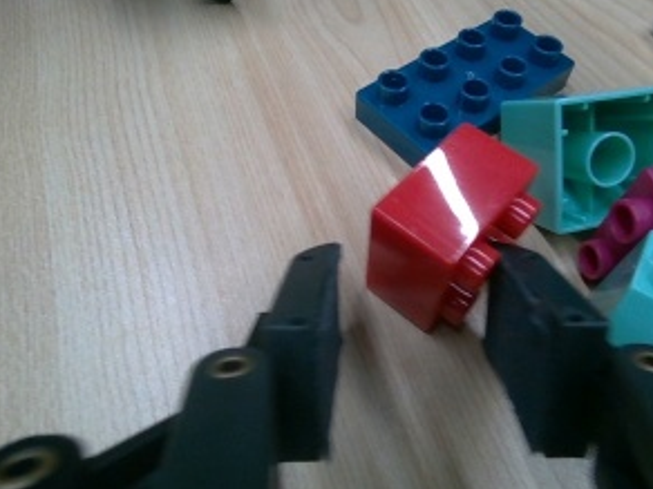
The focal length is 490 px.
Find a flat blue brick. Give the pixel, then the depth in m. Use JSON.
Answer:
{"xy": [466, 85], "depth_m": 0.133}

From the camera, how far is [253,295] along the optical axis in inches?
4.59

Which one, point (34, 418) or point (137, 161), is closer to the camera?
point (34, 418)

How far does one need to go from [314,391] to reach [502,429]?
0.052 m

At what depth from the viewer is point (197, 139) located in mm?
143

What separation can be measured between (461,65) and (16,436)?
143 mm

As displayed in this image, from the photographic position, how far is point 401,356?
107 millimetres

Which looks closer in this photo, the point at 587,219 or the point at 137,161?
the point at 587,219

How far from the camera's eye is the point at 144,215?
0.130 meters

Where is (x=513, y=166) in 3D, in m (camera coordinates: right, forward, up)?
(0.033, 0.083, 0.014)

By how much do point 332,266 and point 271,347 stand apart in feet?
0.077

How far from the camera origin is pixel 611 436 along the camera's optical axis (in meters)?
0.060

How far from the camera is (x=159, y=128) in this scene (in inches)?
5.75

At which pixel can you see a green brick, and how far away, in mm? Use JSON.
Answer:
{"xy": [598, 150], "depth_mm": 115}

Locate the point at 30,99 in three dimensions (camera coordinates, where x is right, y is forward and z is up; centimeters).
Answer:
(-8.8, 15.4, 4.3)

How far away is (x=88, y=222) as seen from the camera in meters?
0.130

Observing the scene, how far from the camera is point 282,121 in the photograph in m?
0.146

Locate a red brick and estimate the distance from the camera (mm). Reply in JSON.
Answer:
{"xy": [439, 231], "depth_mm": 78}

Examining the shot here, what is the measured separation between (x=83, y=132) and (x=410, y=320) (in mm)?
107

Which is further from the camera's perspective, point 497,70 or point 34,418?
point 497,70
